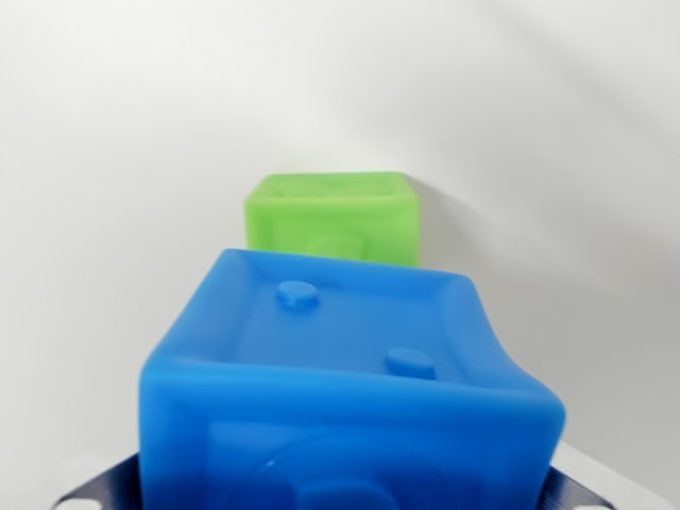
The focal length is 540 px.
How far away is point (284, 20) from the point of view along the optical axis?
7.78 inches

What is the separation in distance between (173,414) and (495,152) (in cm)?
17.3

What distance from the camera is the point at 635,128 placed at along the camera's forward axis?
20.9 cm

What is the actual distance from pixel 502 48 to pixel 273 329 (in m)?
0.163

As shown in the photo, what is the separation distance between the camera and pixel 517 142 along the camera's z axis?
0.210 m

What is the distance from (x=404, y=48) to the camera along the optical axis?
0.201 metres

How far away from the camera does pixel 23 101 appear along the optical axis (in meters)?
0.205

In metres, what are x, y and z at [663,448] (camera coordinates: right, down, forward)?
(0.144, 0.088, 0.247)

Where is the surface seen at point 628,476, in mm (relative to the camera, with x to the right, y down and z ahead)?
(130, 102, 250)

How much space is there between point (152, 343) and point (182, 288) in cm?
2.9

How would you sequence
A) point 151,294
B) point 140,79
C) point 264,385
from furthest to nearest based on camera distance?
point 151,294 > point 140,79 > point 264,385

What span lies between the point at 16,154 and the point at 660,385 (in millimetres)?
284

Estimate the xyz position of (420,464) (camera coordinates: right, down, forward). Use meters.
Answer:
(0.010, 0.029, 0.074)

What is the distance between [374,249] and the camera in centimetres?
17.0

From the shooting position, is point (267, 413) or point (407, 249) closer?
point (267, 413)

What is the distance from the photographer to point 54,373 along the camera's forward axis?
236mm

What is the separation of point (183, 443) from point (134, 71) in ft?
0.560

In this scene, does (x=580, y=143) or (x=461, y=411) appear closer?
(x=461, y=411)

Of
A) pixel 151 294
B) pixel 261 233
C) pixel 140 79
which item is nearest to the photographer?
pixel 261 233

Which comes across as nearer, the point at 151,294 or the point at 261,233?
the point at 261,233

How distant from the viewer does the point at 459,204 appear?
0.216m

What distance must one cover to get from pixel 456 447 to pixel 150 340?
0.187m

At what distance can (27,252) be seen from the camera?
0.221 meters
